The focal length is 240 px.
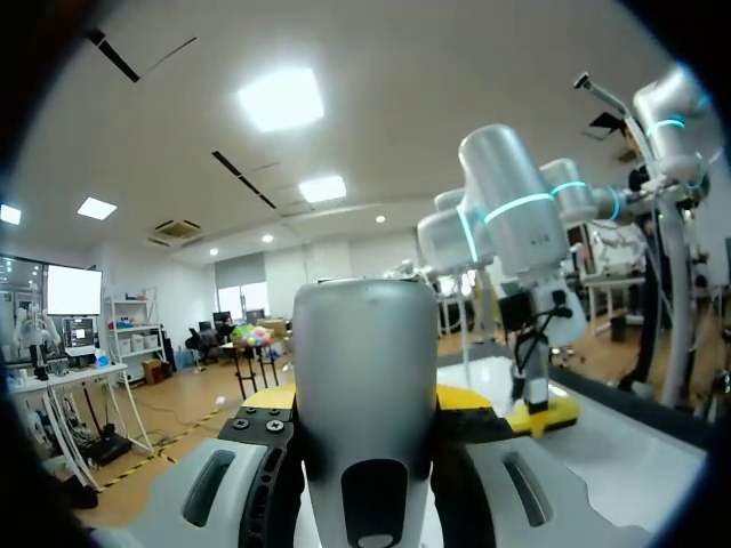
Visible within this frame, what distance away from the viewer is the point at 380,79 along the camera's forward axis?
55.95 inches

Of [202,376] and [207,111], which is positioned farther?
[202,376]

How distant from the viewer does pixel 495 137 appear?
0.230 meters

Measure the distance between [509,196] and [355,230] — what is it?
16.255ft

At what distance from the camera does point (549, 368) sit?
1.482 ft

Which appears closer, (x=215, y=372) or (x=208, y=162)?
(x=208, y=162)

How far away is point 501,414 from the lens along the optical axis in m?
0.335

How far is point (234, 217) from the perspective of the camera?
11.371 ft

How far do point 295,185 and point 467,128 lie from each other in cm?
229.8

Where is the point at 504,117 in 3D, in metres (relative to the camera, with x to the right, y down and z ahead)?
(1.428, -1.775, 1.851)

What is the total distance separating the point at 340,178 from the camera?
9.984ft

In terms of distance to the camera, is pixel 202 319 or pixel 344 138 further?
pixel 202 319

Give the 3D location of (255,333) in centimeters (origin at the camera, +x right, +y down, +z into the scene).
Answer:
(-106.8, 47.8, 202.1)

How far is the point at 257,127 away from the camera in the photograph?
5.512 ft

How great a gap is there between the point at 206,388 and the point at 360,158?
12.322 ft

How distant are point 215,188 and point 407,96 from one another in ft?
8.104

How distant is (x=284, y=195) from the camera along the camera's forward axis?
10.514ft

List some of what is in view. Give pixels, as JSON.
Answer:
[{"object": "probe", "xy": [366, 355]}]
